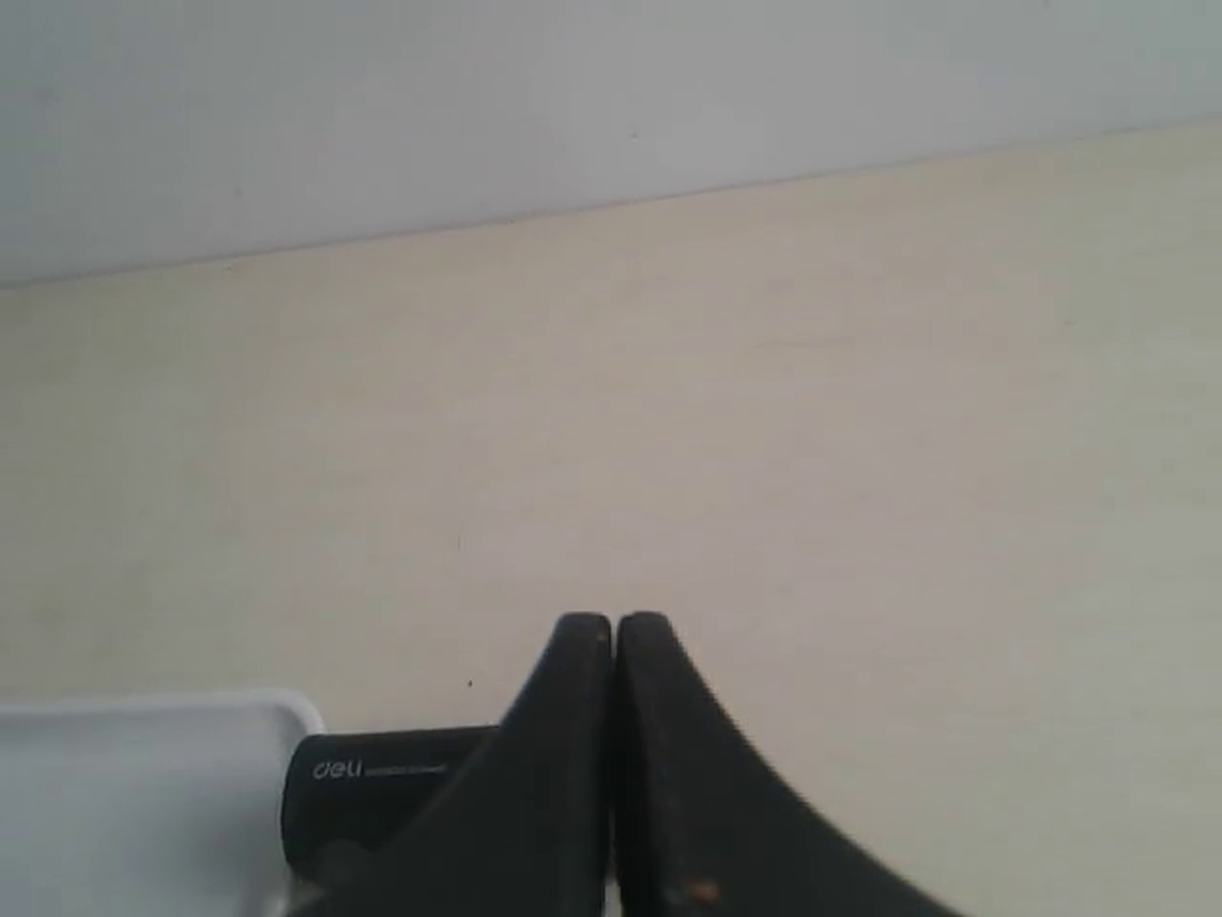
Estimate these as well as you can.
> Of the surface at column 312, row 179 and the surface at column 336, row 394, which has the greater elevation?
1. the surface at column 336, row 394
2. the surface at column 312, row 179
2
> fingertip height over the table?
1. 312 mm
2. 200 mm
2
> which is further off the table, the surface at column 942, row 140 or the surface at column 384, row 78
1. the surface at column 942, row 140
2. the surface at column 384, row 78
2
